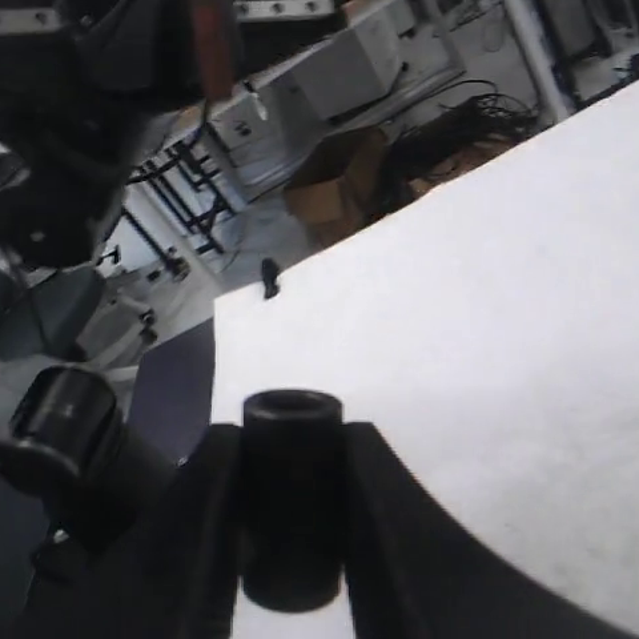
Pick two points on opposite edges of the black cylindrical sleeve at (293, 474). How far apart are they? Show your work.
Actual size ≈ 3.5 cm
Endpoints: (293, 389), (293, 613)
Size in pixels = 613 − 389 = 224 px
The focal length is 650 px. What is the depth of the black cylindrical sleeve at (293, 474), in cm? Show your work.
Distance from the camera = focal length × actual size / size in pixels = 650 × 3.5 / 224 = 10.2 cm
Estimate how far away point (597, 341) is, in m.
0.471
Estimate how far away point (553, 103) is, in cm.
190.1
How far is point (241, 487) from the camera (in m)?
0.105
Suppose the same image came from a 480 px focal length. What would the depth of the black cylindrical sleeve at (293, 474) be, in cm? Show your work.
Distance from the camera = focal length × actual size / size in pixels = 480 × 3.5 / 224 = 7.5 cm
